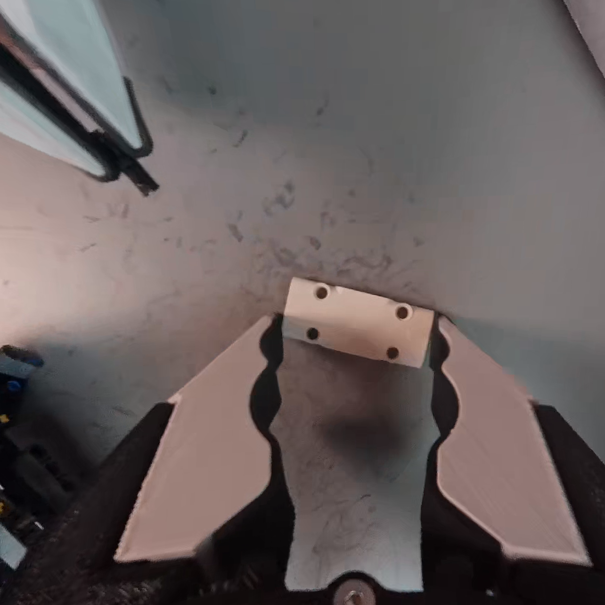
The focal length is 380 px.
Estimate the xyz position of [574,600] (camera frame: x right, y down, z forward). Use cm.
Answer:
(4.0, 4.4, 4.3)

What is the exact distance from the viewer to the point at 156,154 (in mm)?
167

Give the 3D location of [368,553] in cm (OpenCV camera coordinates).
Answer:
(2.9, 10.9, 14.5)

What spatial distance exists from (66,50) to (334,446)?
5.39 inches

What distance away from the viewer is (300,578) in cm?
14.9

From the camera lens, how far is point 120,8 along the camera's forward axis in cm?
17.1

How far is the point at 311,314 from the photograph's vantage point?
0.149m

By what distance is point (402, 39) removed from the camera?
0.155 m

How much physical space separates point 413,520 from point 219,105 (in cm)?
18.3

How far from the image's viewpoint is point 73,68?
93 millimetres

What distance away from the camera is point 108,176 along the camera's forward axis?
0.106 m

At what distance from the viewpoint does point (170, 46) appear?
0.550 feet

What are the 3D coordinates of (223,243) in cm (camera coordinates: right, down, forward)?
(-2.8, -2.0, 16.2)

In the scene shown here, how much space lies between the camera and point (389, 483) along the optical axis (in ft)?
0.480

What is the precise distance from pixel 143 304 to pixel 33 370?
0.049m

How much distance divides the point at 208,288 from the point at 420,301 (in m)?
0.085
